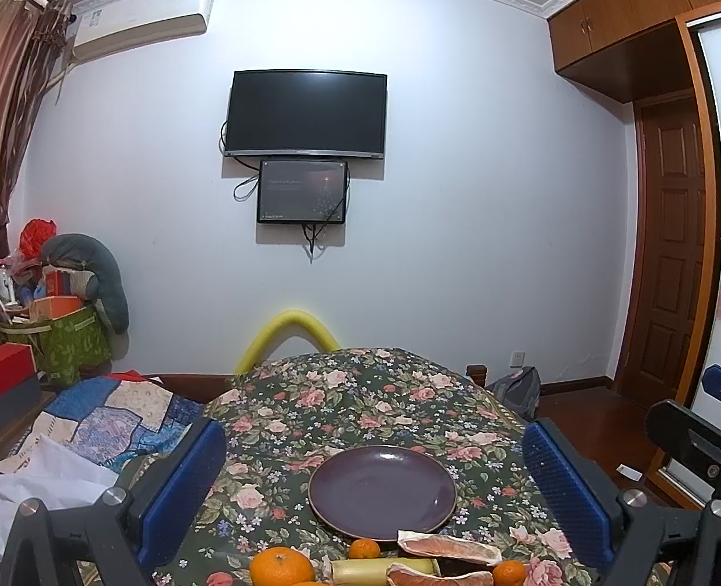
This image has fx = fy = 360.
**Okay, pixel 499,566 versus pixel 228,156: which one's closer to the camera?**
pixel 499,566

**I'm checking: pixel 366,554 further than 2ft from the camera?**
no

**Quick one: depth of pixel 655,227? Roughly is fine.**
approx. 5ft

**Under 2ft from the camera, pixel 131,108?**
no

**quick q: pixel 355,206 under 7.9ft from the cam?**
yes

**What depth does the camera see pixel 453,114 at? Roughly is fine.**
approx. 5ft

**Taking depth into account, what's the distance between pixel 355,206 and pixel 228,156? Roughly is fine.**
approx. 2ft

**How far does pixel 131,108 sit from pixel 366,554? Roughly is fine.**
approx. 7ft

